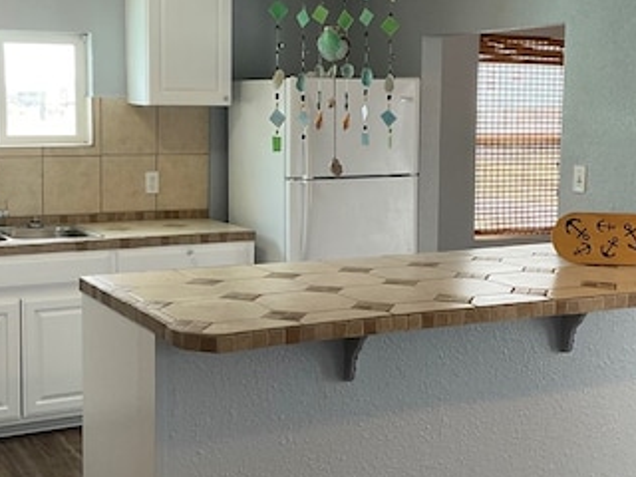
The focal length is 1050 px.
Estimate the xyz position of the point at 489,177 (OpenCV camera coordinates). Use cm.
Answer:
(114, -40, 697)

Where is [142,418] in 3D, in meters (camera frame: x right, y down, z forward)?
(-0.51, 0.52, 3.05)

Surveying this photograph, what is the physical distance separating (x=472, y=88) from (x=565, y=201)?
7.05ft

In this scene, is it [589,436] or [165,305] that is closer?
[165,305]

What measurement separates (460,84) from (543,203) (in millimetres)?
1345

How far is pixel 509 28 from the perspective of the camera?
4922 mm

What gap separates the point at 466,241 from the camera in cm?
633

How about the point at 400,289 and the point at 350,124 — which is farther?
the point at 350,124

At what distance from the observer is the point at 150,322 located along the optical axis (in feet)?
9.33

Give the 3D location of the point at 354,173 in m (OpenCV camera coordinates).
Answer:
(0.18, -0.31, 5.04)

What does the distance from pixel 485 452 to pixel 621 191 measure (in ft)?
3.88

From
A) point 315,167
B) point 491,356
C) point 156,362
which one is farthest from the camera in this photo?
point 315,167

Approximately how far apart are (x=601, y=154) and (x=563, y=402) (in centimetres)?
102

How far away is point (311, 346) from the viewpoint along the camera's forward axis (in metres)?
3.19

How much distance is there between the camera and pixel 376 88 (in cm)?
511

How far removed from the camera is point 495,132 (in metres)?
6.90

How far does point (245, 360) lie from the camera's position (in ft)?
10.2

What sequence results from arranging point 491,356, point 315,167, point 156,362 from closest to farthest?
point 156,362 < point 491,356 < point 315,167

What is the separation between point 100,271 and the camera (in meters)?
4.66

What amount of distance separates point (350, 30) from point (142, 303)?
336 centimetres

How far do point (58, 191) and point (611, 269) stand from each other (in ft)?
8.93

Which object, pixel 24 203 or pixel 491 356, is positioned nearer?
pixel 491 356

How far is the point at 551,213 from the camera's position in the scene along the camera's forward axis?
7330mm
